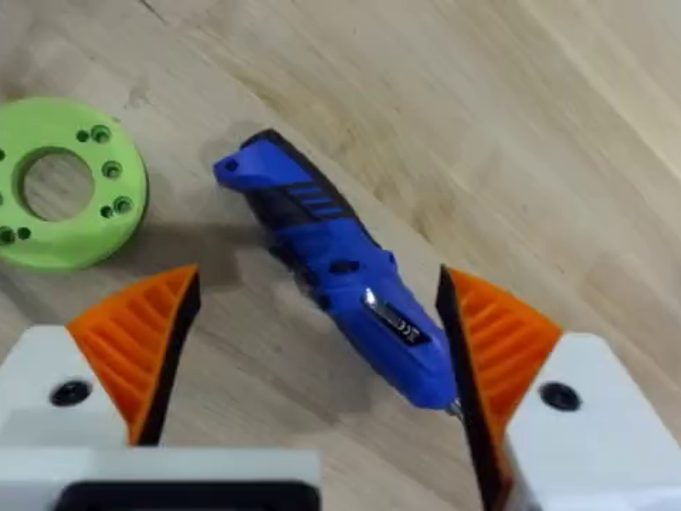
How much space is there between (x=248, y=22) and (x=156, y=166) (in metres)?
0.09

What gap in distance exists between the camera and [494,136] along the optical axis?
0.32 metres

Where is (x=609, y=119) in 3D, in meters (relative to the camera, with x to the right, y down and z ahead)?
(0.176, -0.089, 0.352)

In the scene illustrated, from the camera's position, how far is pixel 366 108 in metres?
0.30

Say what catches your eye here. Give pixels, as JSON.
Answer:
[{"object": "green disc", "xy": [50, 180]}, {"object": "screwdriver", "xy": [336, 284]}]

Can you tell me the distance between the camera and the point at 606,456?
10.8cm

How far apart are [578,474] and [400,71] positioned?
0.817 feet

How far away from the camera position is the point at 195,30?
0.874ft

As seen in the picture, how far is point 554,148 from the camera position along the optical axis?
33.7 cm

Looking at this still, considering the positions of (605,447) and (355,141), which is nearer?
(605,447)

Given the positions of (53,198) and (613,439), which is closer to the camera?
(613,439)

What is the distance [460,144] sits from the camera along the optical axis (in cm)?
31.7

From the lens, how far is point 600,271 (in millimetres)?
352

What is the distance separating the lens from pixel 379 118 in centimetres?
29.9

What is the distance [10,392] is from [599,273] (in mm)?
342

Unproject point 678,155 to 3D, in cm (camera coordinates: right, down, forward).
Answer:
(23.3, -6.9, 37.3)

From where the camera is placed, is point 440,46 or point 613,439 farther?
point 440,46

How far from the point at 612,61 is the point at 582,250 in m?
0.13
